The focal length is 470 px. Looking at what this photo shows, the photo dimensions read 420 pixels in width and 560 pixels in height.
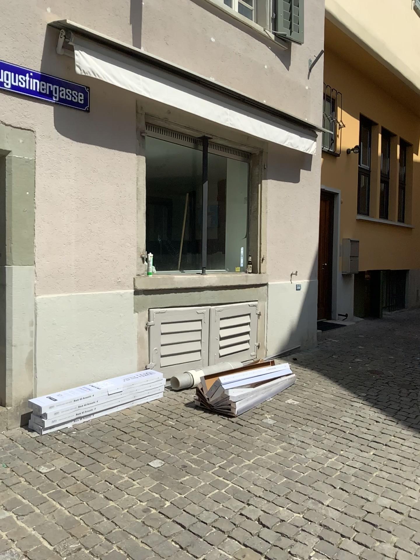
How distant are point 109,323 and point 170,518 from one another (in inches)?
80.5

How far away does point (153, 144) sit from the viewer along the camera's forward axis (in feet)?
15.8

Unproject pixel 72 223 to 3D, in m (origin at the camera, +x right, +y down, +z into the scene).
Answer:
(-1.16, -0.46, 3.89)

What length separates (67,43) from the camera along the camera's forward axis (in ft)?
12.3

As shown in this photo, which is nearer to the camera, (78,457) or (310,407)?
(78,457)

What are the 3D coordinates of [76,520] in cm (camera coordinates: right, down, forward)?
(-71, 127, 245)

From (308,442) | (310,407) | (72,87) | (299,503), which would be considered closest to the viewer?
(299,503)

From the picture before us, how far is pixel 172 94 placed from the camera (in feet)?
14.1

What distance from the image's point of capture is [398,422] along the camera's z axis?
3994 mm

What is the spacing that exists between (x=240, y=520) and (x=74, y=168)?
2.91 metres

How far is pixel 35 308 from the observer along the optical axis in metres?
3.67

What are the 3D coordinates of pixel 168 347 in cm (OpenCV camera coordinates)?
(-44, 72, 482)

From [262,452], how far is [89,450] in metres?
1.21

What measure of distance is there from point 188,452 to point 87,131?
2711 mm

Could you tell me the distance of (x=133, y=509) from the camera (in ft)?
8.40

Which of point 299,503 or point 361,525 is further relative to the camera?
point 299,503

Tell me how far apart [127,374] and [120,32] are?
3067mm

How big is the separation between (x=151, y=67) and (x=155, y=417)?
308 centimetres

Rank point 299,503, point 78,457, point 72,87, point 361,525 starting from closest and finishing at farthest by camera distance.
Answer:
1. point 361,525
2. point 299,503
3. point 78,457
4. point 72,87

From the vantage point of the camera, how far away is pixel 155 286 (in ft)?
15.2

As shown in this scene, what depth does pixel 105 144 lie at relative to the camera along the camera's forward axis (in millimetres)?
4102

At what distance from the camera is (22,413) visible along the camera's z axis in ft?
12.0

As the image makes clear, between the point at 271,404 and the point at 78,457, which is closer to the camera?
the point at 78,457
